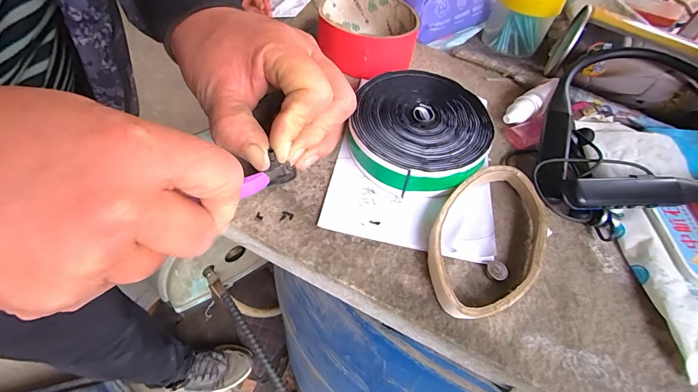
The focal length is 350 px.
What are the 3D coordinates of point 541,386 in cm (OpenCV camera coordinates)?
(9.2, 9.1, 16.8)

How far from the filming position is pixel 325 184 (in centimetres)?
23.0

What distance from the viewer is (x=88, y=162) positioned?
0.418 feet

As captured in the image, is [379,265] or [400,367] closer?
[379,265]

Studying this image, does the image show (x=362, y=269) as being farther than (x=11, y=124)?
Yes

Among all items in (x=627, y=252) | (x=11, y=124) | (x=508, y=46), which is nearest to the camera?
(x=11, y=124)

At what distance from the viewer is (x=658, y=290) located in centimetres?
19.1

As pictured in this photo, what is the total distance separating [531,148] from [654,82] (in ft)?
0.443

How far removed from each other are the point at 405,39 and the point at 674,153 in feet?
0.691

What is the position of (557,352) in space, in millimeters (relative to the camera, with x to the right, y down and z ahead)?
(105, 79, 177)

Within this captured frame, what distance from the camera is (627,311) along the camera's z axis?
0.193m

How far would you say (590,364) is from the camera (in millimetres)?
174

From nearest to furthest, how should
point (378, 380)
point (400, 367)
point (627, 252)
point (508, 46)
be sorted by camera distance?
point (627, 252) < point (400, 367) < point (378, 380) < point (508, 46)

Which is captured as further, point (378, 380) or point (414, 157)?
point (378, 380)

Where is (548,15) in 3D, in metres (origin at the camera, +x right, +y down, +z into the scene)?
(0.190, -0.172, 0.334)

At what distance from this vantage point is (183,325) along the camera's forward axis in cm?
108.5

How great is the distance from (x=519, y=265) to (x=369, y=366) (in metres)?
0.159

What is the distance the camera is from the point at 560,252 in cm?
21.2

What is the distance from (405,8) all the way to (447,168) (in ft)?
0.571

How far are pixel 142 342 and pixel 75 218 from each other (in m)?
0.702

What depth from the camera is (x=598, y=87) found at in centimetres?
30.6

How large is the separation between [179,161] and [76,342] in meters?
0.582

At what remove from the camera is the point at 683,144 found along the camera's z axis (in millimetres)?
252
